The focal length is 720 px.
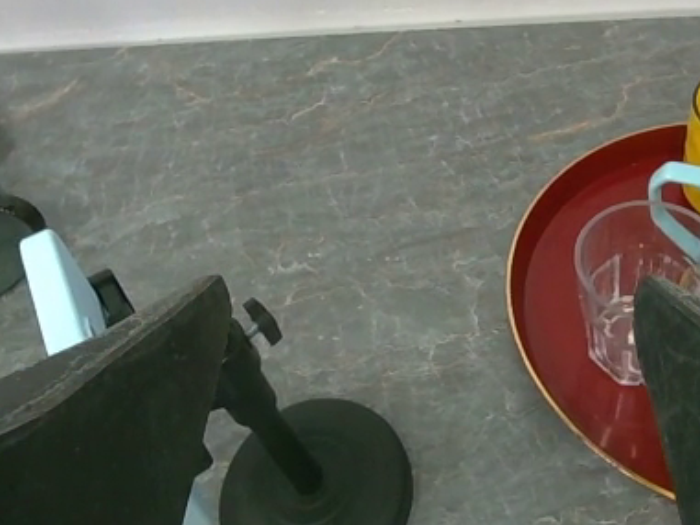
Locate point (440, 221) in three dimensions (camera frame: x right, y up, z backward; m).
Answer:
(0.070, 0.032, -0.547)

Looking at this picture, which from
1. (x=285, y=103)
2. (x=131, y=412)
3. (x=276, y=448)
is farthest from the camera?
(x=285, y=103)

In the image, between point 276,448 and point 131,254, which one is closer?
point 276,448

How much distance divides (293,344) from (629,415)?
0.738 feet

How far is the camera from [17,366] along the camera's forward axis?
54.9 cm

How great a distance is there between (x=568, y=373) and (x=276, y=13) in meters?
0.510

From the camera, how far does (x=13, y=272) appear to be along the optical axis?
588mm

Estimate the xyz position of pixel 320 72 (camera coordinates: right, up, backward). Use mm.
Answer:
(-28, 185, -693)

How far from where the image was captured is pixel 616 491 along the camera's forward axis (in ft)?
1.312

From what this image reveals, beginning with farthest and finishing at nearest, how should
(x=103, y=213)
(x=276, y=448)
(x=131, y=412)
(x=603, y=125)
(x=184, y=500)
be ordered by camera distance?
(x=103, y=213), (x=603, y=125), (x=276, y=448), (x=184, y=500), (x=131, y=412)

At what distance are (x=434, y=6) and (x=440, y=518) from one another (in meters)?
0.512

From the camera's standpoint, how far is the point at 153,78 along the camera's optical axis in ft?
2.440

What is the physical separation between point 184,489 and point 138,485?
0.021 metres

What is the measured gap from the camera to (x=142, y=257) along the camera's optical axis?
590 mm

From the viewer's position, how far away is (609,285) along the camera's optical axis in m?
0.441

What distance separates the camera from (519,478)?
41.7 cm

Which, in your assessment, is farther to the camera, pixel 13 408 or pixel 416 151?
pixel 416 151

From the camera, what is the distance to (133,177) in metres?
0.653

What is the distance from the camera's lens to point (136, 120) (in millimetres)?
704

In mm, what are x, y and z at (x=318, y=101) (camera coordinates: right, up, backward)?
(-28, 150, -665)

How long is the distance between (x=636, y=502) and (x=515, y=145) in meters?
0.295

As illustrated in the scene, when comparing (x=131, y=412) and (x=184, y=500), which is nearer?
(x=131, y=412)

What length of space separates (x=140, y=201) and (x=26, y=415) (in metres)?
0.567
